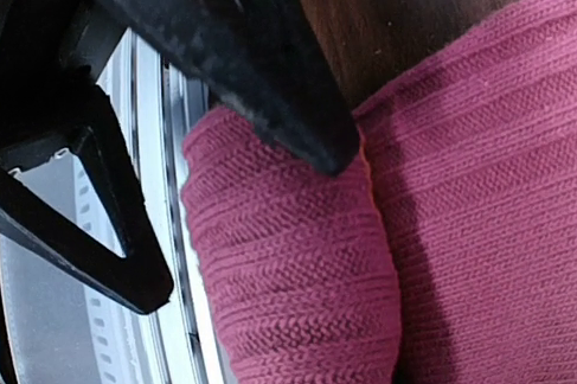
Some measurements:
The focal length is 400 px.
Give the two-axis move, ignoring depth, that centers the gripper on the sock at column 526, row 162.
Right 3.7cm, up 6.0cm

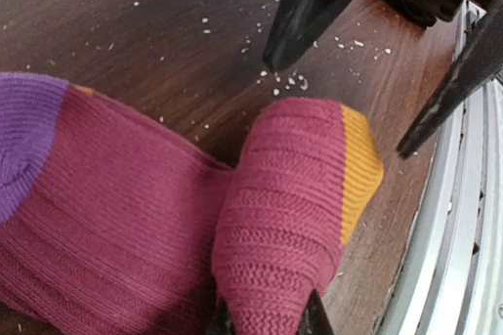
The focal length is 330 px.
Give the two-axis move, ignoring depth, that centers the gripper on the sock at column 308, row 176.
Right 1.0cm, up 4.0cm

